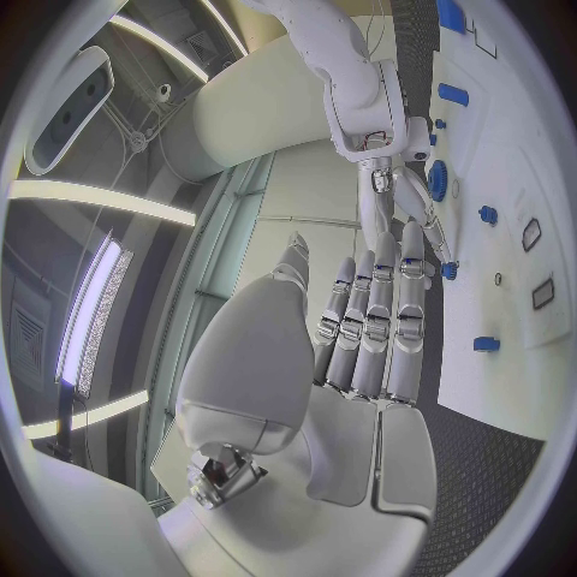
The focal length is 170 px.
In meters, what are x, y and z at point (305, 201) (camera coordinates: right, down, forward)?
(0.126, -0.612, 1.324)

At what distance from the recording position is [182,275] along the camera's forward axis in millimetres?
1778

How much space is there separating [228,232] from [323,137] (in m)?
1.467

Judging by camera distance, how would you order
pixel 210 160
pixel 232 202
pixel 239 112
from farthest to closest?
pixel 232 202 > pixel 210 160 > pixel 239 112

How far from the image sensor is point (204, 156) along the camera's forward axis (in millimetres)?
1410

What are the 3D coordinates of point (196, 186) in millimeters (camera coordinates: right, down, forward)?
(-1336, -1165, 1909)

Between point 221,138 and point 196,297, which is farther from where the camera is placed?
point 196,297

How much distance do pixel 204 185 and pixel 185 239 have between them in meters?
0.661

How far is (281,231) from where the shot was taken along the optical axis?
134.1 cm

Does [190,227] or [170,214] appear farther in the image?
[190,227]

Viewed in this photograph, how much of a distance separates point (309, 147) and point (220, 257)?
1.491 metres

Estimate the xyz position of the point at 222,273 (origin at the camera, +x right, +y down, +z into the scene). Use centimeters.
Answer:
(-84.1, -16.3, 190.3)

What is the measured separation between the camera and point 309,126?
107.2 centimetres

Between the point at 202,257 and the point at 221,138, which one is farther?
the point at 202,257

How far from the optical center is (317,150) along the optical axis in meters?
1.406

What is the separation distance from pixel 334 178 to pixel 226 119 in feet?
3.454

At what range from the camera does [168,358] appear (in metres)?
1.628

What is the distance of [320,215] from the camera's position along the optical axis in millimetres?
1254

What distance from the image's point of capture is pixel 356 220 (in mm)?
1139

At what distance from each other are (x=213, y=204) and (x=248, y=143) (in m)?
0.894

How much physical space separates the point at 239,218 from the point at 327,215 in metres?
1.264

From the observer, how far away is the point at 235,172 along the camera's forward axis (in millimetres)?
1975

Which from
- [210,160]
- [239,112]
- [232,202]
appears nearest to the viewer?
[239,112]
